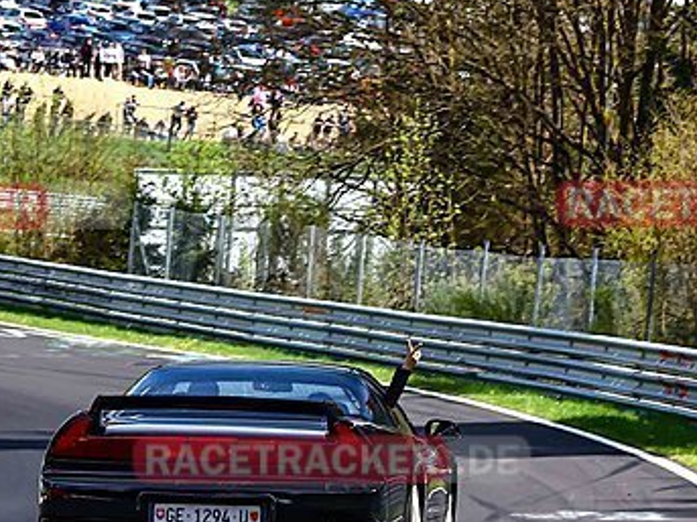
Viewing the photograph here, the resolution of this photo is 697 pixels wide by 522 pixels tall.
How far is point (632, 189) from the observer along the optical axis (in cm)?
3959

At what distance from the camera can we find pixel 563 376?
34.2 m

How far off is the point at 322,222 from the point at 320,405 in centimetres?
3322

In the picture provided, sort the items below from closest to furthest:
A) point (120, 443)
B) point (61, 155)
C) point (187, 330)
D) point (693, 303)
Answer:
point (120, 443) → point (693, 303) → point (187, 330) → point (61, 155)

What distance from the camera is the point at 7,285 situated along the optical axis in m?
48.7

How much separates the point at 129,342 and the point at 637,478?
21323 millimetres

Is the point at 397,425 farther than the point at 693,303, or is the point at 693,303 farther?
the point at 693,303

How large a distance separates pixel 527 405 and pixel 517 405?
141mm

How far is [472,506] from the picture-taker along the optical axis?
18.9 m

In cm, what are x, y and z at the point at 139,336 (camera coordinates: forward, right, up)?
(4389, -388, -139)

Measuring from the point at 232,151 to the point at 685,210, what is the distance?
1295cm

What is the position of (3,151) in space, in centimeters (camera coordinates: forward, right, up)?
(5208, -760, 241)

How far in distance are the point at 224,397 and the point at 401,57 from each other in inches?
1287

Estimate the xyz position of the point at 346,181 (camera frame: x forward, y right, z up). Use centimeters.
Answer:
(4631, -4, 155)

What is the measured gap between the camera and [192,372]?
1353cm

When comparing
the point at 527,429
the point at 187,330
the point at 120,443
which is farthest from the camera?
the point at 187,330

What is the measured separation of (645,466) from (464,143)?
71.1ft

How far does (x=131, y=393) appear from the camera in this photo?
12995 millimetres

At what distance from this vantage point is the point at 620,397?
32.4 meters

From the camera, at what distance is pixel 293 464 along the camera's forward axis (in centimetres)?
1217

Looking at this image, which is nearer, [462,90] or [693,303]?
[693,303]

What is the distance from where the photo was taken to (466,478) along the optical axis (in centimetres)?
2165

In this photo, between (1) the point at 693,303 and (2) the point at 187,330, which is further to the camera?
(2) the point at 187,330
